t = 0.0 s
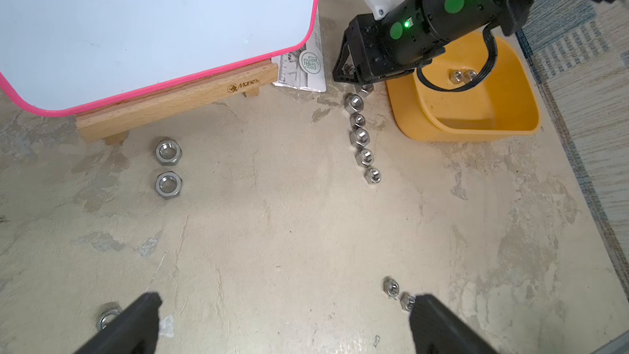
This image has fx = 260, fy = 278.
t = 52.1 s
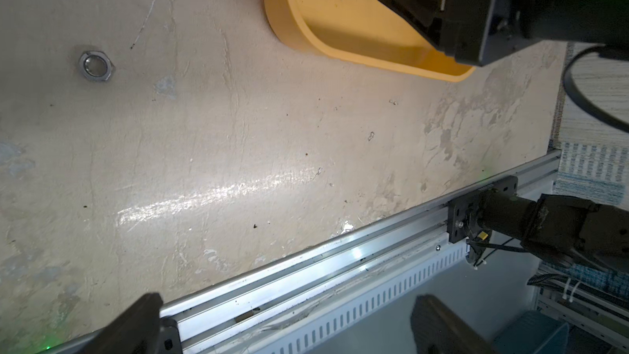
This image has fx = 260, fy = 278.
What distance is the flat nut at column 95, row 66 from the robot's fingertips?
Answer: 194 mm
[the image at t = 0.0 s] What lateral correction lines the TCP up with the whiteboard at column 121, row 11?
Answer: Left 123 mm
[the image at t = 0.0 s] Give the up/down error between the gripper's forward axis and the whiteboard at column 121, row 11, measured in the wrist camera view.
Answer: Up 91 mm
